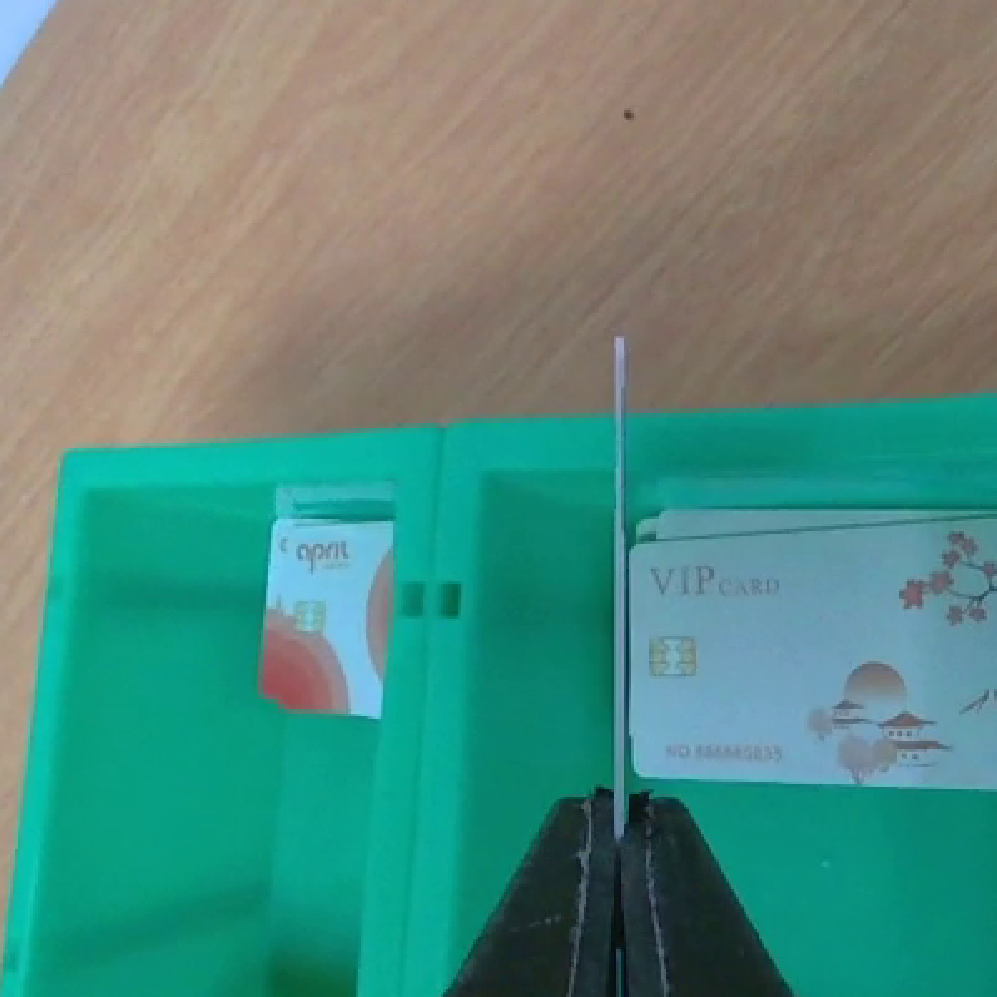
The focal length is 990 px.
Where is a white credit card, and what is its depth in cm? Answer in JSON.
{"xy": [805, 657], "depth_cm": 21.1}
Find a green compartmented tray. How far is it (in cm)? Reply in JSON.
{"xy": [254, 885], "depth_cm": 28.6}
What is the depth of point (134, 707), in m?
0.25
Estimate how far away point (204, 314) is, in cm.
34.6
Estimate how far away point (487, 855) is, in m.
0.19
